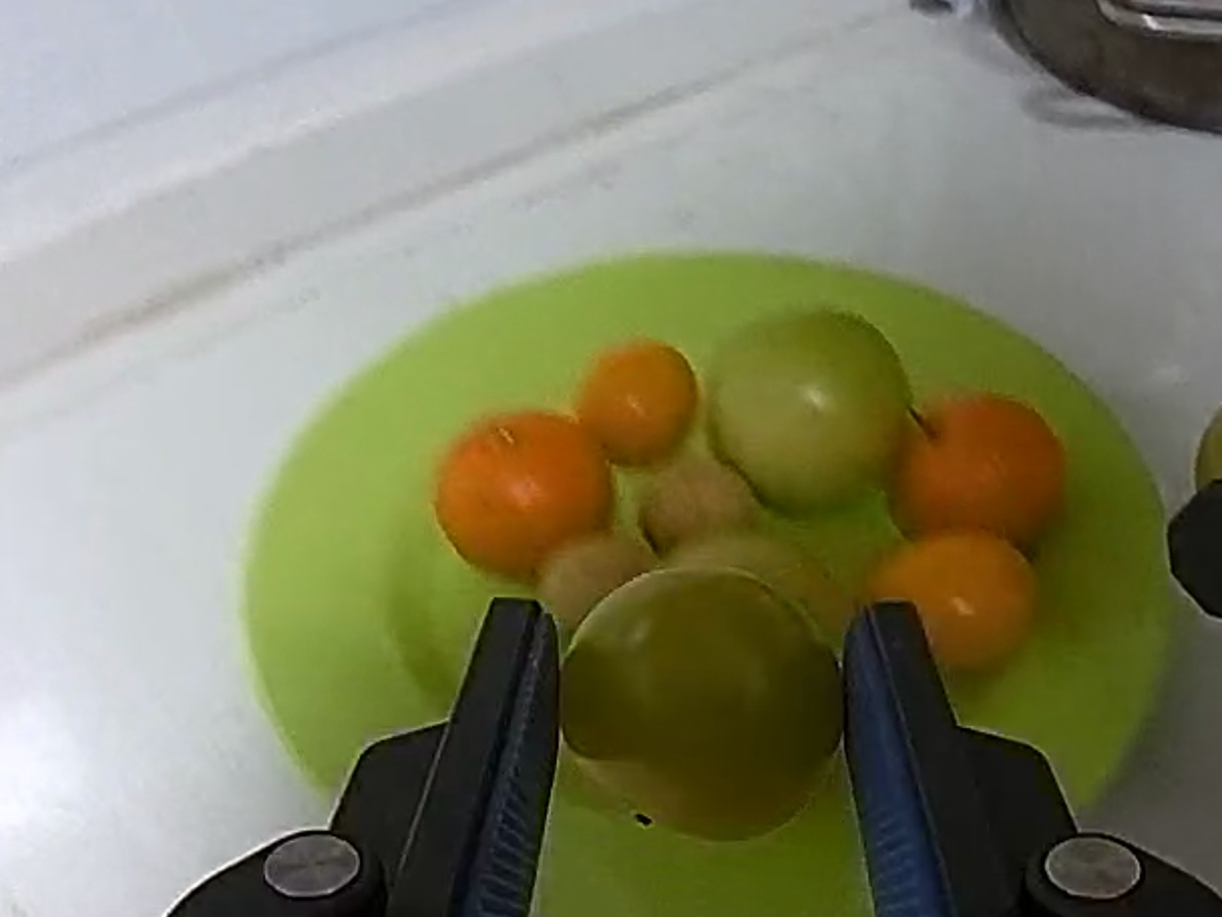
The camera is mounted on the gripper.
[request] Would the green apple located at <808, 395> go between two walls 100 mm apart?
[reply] yep
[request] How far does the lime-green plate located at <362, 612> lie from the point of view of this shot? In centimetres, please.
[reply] Approximately 27.4 cm.
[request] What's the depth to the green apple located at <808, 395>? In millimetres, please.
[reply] About 289 mm.
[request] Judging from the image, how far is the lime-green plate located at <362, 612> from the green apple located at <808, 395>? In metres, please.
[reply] Around 0.116 m, point to point.
